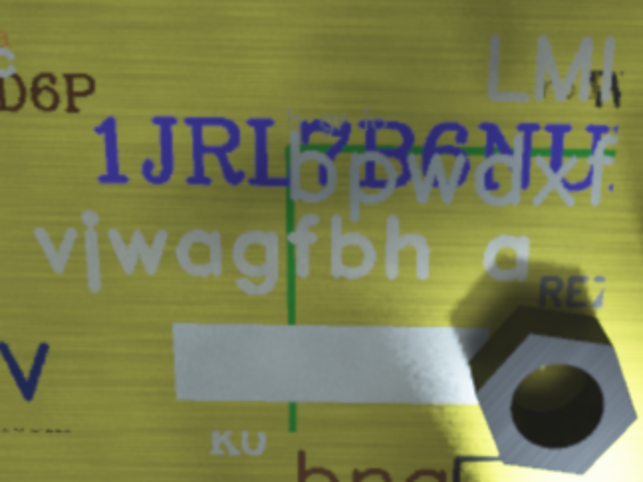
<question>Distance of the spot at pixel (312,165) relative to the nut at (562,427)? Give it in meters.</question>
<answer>0.084 m.</answer>
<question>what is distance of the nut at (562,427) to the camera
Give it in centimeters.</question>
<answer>19.5 cm.</answer>
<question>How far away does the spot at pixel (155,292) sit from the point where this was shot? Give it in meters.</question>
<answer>0.202 m.</answer>
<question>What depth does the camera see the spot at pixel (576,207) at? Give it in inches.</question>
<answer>7.4 in.</answer>
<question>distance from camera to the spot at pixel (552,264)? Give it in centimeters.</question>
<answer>19.2 cm.</answer>
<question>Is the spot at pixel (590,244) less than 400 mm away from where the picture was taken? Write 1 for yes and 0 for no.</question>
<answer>1</answer>
